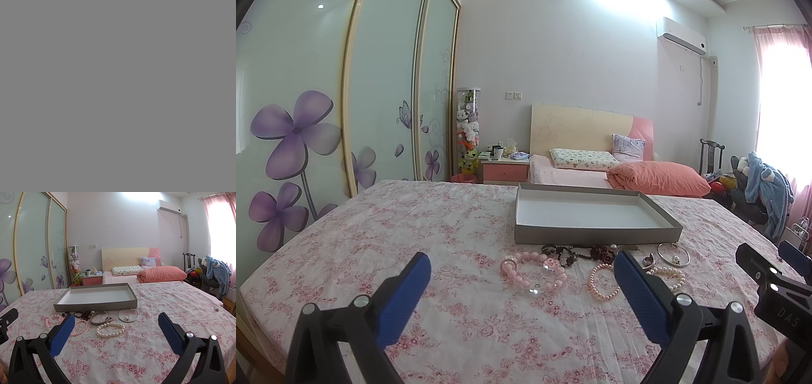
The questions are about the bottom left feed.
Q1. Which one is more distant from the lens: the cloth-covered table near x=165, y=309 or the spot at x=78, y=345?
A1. The cloth-covered table near x=165, y=309.

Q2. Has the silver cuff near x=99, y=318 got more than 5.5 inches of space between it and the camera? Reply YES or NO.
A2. YES.

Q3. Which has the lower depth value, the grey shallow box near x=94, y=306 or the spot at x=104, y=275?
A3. The grey shallow box near x=94, y=306.

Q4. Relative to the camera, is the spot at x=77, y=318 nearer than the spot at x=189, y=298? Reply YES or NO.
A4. YES.

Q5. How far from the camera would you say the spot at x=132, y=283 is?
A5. 61.9 inches.

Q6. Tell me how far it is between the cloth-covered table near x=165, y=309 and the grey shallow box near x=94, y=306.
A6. 10.2 inches.

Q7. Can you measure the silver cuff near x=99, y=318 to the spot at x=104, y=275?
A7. 71.2 inches.

